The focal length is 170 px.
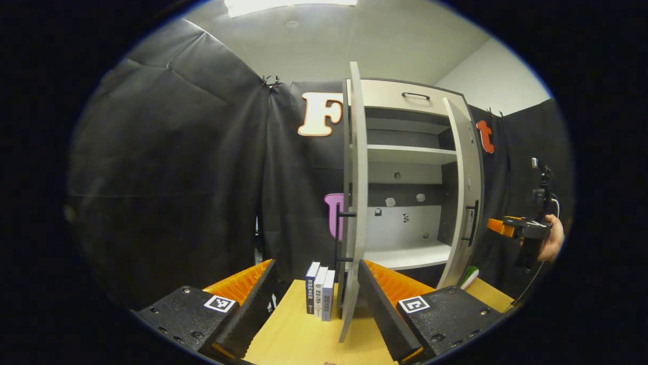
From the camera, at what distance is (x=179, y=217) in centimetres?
34.3

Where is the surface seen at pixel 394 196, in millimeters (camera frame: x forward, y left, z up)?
(739, -325, -70)

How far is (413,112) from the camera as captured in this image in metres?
0.508

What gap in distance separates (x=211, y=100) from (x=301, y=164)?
22.16 inches

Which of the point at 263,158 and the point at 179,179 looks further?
the point at 263,158

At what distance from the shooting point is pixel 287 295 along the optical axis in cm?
71.4

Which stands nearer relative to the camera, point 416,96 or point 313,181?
point 416,96

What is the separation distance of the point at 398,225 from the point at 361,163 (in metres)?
0.618

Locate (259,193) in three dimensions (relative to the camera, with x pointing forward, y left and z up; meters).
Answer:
(0.798, 0.317, -0.060)

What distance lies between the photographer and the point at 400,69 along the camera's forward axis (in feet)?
5.154

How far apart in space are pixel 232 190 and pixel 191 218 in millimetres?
219

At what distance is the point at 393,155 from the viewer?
604 millimetres

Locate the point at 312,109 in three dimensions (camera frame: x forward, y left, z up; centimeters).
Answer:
(86.8, 6.1, 45.9)

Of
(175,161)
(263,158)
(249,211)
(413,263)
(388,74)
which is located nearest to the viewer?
(175,161)

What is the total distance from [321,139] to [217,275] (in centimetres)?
84.5

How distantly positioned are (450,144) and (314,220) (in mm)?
811

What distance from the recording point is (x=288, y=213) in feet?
2.869

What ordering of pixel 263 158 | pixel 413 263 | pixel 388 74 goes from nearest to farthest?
1. pixel 413 263
2. pixel 263 158
3. pixel 388 74

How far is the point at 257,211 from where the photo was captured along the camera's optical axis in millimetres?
791

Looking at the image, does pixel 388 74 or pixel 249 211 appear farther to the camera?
pixel 388 74

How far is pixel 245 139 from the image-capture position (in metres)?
0.668

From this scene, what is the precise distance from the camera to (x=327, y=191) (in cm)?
87.4

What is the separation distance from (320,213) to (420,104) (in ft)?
2.410
